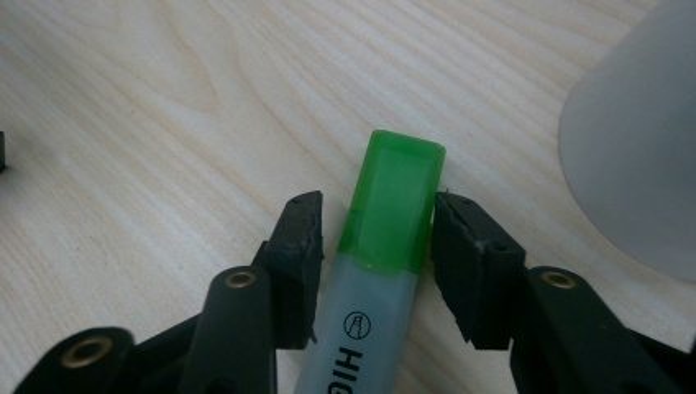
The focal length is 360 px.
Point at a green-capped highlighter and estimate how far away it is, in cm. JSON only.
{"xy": [352, 358], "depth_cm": 9.3}
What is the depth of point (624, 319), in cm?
10.4
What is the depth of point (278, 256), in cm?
6.8
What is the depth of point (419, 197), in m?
0.092
